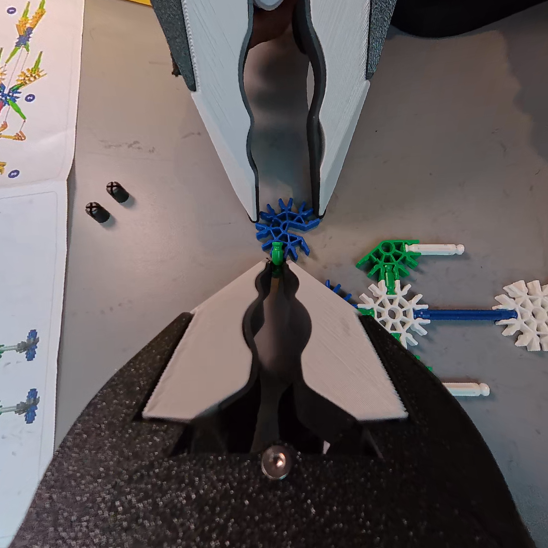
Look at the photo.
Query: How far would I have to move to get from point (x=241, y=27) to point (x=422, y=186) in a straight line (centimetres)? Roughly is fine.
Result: I get 13cm.
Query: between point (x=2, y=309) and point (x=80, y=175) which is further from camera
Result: Farther: point (x=80, y=175)
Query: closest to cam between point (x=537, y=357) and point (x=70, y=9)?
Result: Point (x=537, y=357), by the look of it.
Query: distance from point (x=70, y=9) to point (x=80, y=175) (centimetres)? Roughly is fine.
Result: About 15cm.
